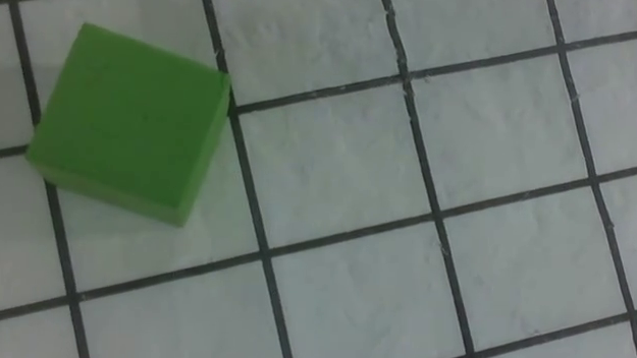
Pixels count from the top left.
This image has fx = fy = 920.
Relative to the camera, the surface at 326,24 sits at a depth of 26.7 cm.
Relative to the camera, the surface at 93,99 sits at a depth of 21.8 cm.
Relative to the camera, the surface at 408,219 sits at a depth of 26.0 cm.
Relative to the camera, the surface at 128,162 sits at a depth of 21.9 cm.
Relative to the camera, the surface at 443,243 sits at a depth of 26.0 cm.
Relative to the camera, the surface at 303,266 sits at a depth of 25.4 cm.
